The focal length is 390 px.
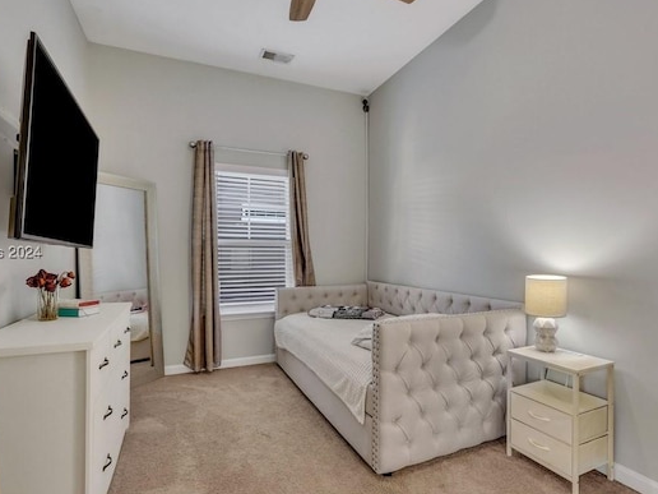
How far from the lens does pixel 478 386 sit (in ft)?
7.44

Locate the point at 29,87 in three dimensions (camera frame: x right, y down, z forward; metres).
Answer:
(-1.08, -0.58, 1.49)

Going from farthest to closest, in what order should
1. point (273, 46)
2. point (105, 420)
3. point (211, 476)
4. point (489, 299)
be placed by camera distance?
point (273, 46), point (489, 299), point (211, 476), point (105, 420)

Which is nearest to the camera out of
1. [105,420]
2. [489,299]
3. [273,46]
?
[105,420]

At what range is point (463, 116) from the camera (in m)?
3.18

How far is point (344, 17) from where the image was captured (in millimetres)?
3208

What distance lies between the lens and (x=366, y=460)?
2.11 metres

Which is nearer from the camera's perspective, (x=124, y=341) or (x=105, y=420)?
(x=105, y=420)

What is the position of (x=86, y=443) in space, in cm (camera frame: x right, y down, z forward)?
(-91, 74, 150)

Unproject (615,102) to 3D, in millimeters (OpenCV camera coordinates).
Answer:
(1556, -781, 2037)

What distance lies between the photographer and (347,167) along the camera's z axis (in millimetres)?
4665

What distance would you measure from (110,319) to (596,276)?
2.62 meters

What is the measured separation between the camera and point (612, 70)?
206 centimetres

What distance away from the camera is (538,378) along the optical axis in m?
2.44

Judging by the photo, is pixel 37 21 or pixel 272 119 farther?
pixel 272 119

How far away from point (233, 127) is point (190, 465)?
10.4 ft

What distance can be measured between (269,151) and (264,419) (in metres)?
2.73

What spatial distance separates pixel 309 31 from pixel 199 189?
1.78 m

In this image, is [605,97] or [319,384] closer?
[605,97]

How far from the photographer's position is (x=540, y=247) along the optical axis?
97.3 inches

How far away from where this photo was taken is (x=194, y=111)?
13.3 ft

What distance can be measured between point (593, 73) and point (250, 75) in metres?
3.27

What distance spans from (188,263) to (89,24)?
2203mm
